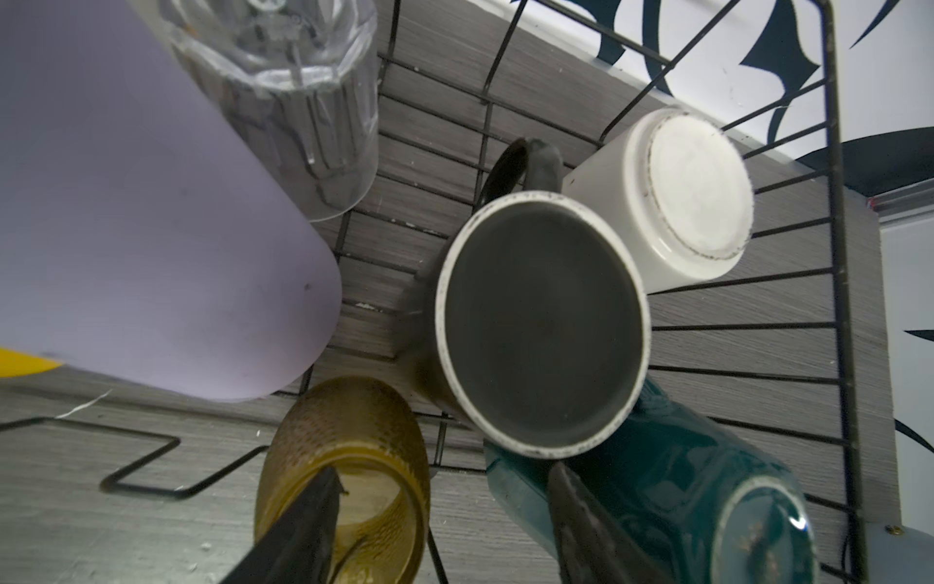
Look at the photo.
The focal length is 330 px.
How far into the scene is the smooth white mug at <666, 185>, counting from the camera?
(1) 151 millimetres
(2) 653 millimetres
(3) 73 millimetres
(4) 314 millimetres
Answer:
1
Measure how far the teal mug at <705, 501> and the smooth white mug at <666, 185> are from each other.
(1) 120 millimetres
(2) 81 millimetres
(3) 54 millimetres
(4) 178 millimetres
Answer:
1
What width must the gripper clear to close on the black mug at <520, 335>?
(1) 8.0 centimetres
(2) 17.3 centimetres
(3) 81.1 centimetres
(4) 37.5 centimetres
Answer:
1
